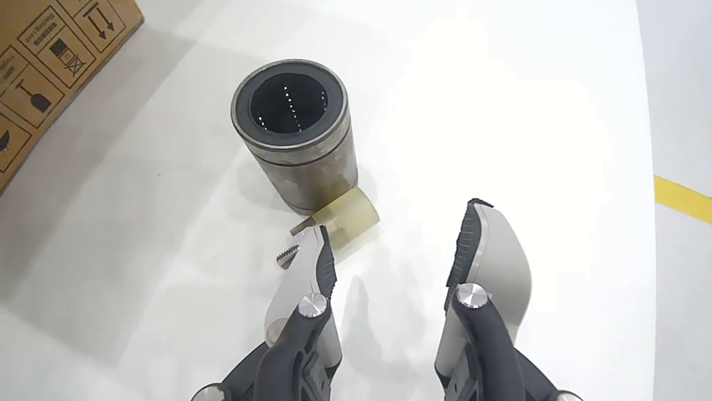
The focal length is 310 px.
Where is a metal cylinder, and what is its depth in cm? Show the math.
Location: (289, 106)
Endpoints: (263, 67), (346, 191)
Apparent span = sqrt((346 - 263)**2 + (191 - 67)**2) = 149 px
Actual span ~ 7.5 cm
Distance = focal length * actual span / apparent span = 310 * 7.5 / 149 = 15.6 cm
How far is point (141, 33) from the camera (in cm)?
24.0
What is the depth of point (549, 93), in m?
0.235
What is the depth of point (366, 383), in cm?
15.8
